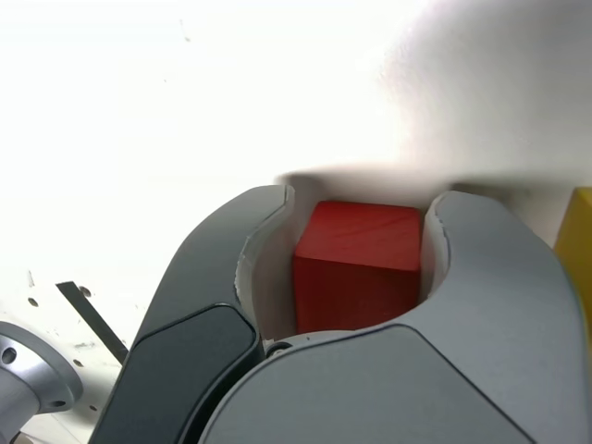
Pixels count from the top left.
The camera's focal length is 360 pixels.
What's the distance from my viewpoint to the red cube at (359,265)? (in millimeters) Reply in plain English.
=> About 111mm from the camera.
Estimate the distance from the camera to the yellow cube at (576,237). (in millimeters) Reply in plain English.
=> Maybe 117mm.
Distance of point (426,122) from the lens? (in millimeters) Reply in plain English.
=> It's about 123mm away.
